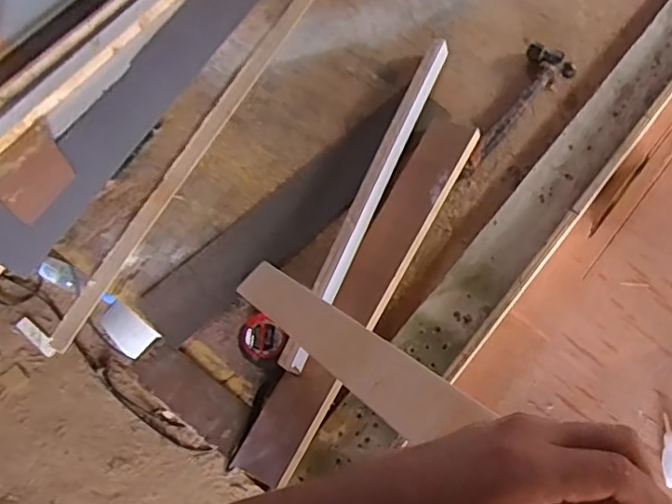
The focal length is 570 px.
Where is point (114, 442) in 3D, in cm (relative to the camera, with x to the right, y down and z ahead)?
(-56.7, 50.7, 153.4)

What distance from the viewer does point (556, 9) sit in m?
0.902

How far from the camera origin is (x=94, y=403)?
1.642 metres

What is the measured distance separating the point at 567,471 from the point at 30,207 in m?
0.802

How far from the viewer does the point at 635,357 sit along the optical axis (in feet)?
2.104

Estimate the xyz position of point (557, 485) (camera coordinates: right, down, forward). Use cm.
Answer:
(10.1, 10.6, 23.3)

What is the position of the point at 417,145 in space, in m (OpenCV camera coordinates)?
(0.119, -0.144, 0.811)

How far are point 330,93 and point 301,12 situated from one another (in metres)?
0.153

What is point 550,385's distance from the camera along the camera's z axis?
2.103 feet

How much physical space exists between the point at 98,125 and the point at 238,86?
200 millimetres

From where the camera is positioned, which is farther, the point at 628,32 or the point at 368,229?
the point at 628,32

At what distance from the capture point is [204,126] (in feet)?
2.862

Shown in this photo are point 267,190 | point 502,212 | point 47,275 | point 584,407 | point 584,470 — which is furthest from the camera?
point 47,275

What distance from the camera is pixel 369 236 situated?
750 millimetres

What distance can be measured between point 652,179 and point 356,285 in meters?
0.435

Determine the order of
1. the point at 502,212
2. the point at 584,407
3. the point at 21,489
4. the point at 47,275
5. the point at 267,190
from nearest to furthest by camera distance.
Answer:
the point at 584,407, the point at 502,212, the point at 267,190, the point at 21,489, the point at 47,275

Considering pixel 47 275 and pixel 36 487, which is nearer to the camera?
pixel 36 487

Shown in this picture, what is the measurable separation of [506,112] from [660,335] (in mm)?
374

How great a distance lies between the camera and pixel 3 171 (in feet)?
2.763

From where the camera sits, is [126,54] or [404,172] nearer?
[404,172]

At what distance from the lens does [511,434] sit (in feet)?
0.816

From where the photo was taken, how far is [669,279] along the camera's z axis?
68.6 centimetres

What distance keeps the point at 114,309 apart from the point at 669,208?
1.409m
